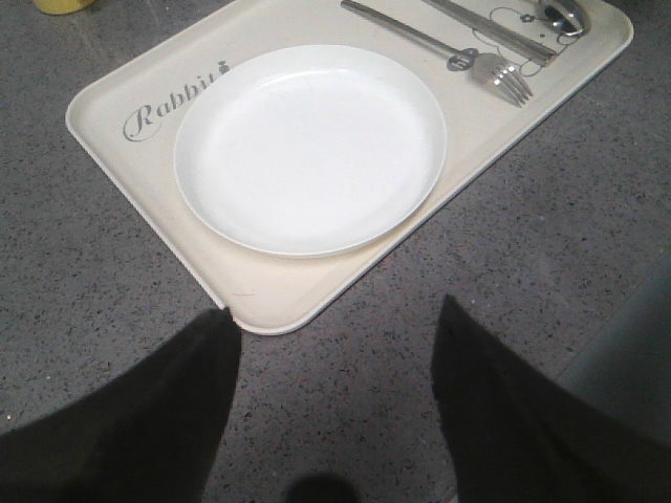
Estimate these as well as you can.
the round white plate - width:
7.1 in
